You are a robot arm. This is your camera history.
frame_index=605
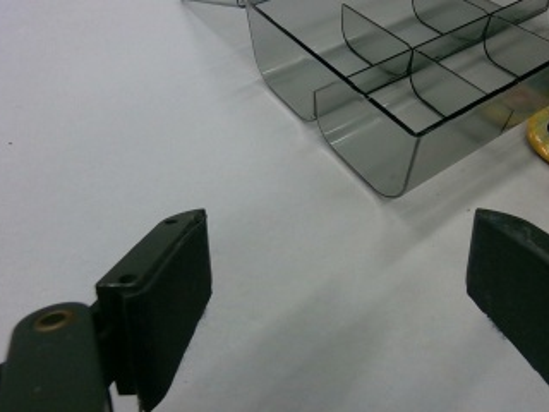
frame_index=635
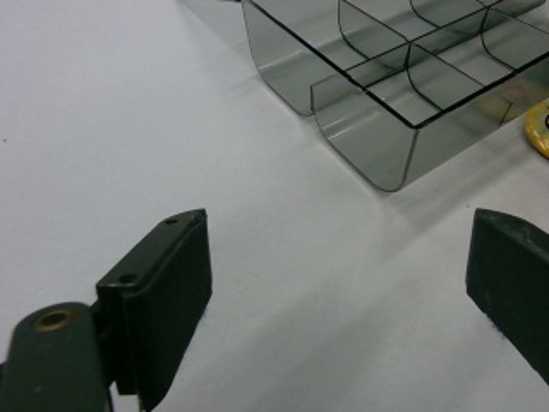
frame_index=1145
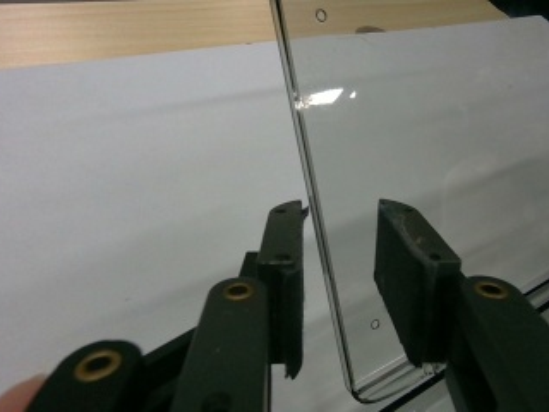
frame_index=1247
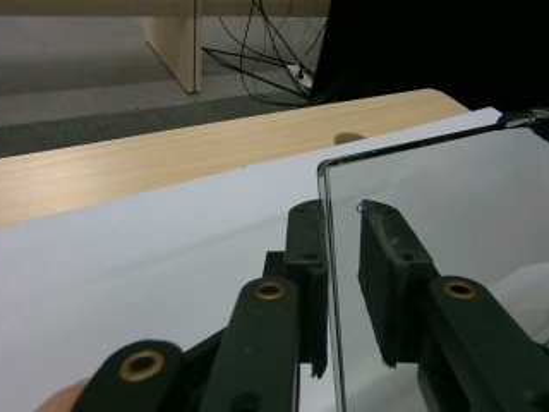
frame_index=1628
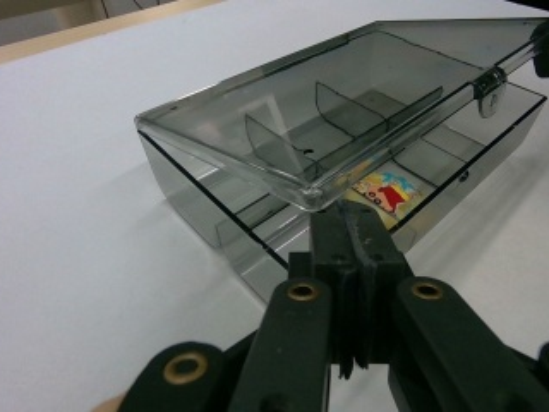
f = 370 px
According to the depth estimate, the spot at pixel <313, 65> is 9 inches from the camera.
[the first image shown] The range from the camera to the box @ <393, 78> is 8 inches.
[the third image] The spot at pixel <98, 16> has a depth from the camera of 11 inches.
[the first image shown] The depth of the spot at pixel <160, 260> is 3 inches.
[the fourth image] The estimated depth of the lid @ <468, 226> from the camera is 6 inches.
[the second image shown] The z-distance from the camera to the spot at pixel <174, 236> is 3 inches.
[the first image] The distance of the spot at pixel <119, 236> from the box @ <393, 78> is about 6 inches.
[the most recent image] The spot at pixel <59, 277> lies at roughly 7 inches from the camera.
